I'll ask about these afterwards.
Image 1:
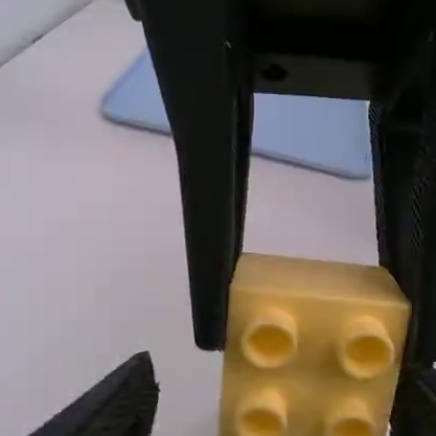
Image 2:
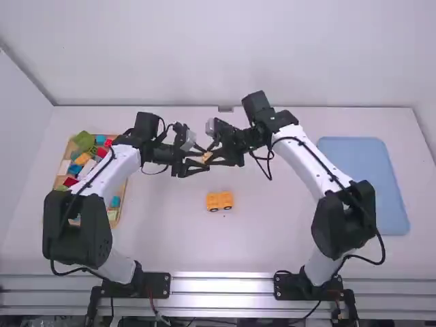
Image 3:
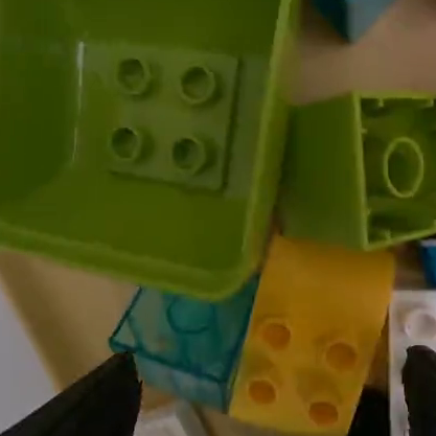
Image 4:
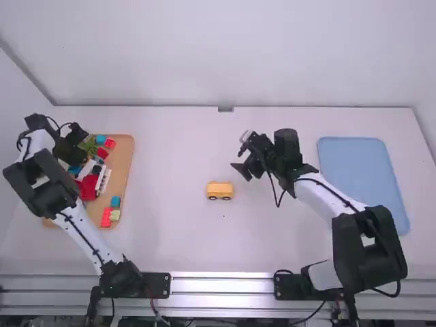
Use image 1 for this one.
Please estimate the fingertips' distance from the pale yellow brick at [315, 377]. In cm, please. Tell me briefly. My estimate: 2.5cm.
